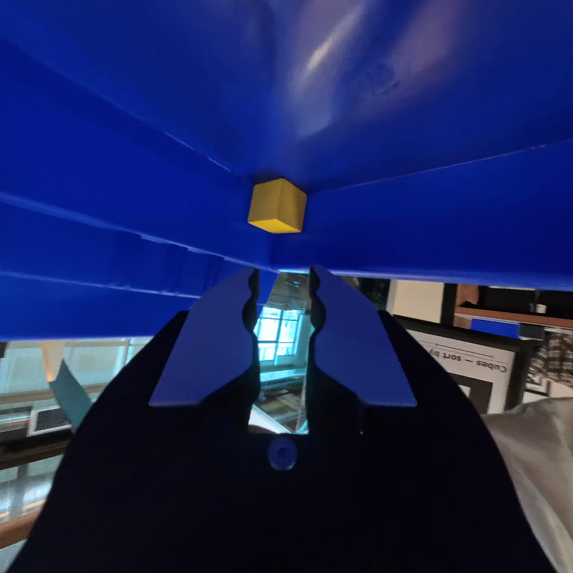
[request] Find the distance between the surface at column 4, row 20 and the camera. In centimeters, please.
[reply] approx. 7.1 centimeters
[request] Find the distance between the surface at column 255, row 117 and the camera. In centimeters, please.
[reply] approx. 9.5 centimeters
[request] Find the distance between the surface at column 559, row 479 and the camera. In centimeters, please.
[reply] approx. 20.0 centimeters
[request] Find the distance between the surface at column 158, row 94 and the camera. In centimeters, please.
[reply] approx. 9.1 centimeters
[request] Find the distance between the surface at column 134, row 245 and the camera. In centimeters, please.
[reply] approx. 11.2 centimeters
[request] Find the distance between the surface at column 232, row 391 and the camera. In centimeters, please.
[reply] approx. 6.6 centimeters
